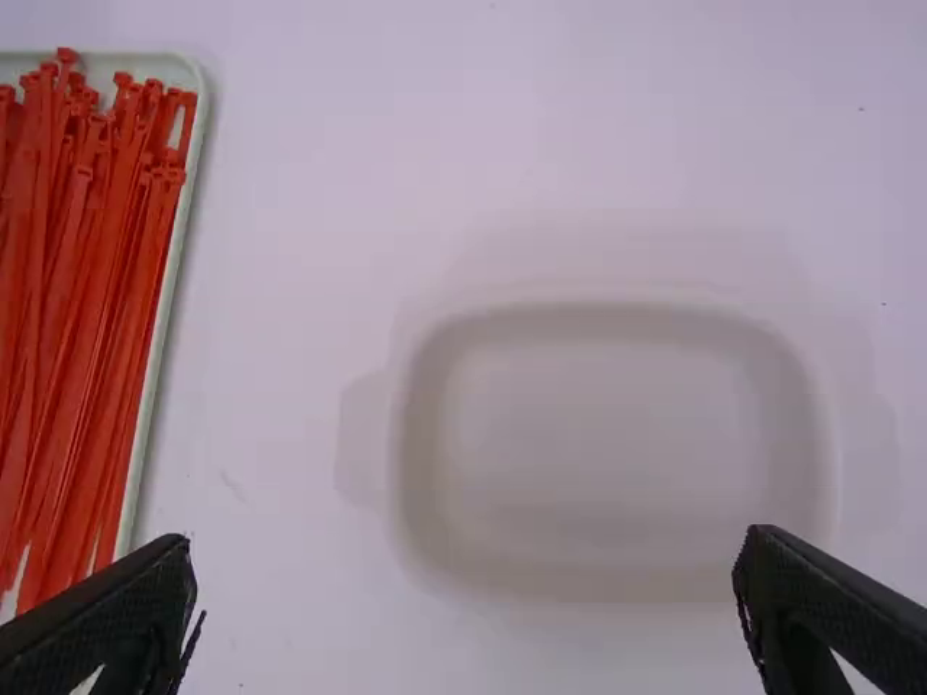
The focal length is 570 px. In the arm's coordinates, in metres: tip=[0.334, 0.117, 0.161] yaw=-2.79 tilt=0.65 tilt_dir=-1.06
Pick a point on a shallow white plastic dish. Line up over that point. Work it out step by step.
Shallow white plastic dish: pixel (601, 436)
Spot straight below the gripper: (518, 495)
Gap right in the picture ≈ 0.042 m
Gap up in the picture ≈ 0.028 m
Picture right, in the arm's axes = (cos(yaw), sin(yaw)) = (cos(-2.79), sin(-2.79)) = (-0.939, -0.344)
Picture up, in the arm's axes = (-sin(yaw), cos(yaw)) = (0.344, -0.939)
Move = gap right * picture right + gap up * picture up = 0.042 * (-0.939, -0.344) + 0.028 * (0.344, -0.939) = (-0.030, -0.041) m
Target = tip + move = (0.334, 0.117) + (-0.030, -0.041) = (0.304, 0.076) m
Distance to move = sqrt((-0.030)^2 + (-0.041)^2) = 0.051 m
Lined up already (within 0.02 m)? 0.051 >= 0.02, so no
